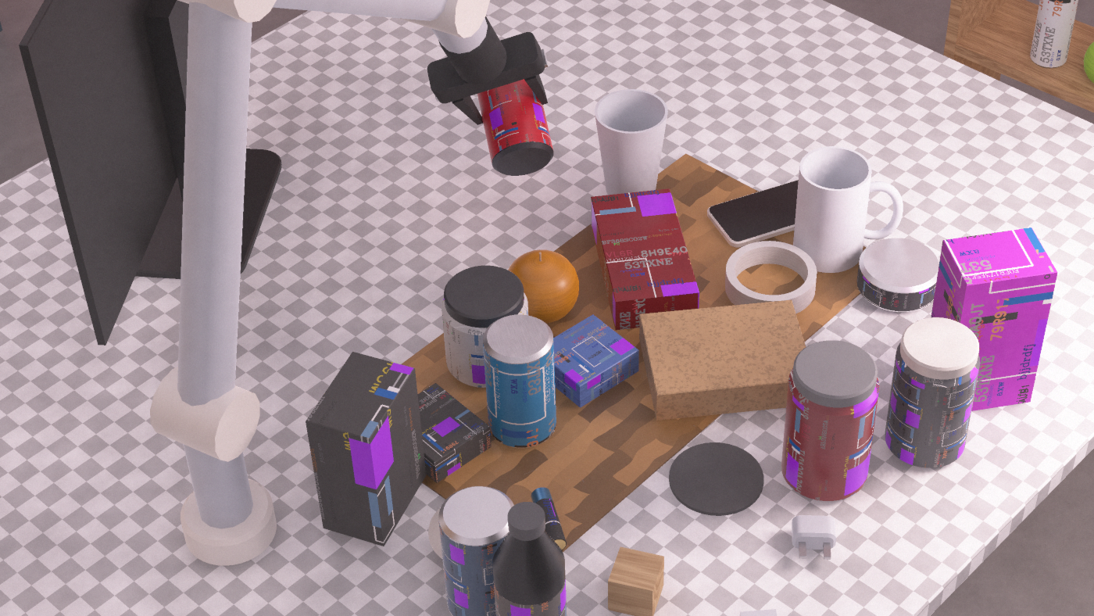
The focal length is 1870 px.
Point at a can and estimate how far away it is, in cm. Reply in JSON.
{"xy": [520, 381], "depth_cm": 173.9}
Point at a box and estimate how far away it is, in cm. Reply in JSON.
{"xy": [720, 358], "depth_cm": 183.7}
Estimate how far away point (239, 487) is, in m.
1.677
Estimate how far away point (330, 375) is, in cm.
189.0
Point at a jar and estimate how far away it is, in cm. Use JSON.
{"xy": [830, 420], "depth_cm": 166.9}
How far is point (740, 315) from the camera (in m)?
1.882
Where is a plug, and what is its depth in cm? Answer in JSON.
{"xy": [813, 534], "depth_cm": 169.2}
